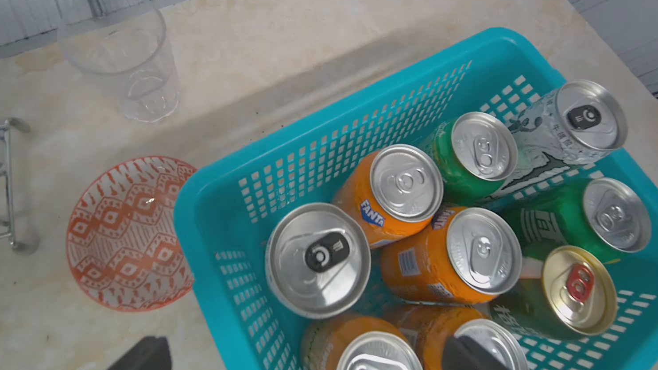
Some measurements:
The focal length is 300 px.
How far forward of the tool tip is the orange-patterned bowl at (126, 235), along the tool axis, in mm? Approx. 152 mm.
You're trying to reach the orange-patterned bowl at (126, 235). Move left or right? Left.
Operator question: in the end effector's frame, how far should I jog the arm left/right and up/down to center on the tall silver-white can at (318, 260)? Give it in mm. 11 mm right, 20 mm down.
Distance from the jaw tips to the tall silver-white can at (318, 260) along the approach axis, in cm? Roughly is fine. Approx. 6 cm.
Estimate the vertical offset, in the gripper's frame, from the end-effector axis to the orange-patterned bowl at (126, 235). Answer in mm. 79 mm down.
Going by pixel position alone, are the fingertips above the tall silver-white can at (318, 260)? No.
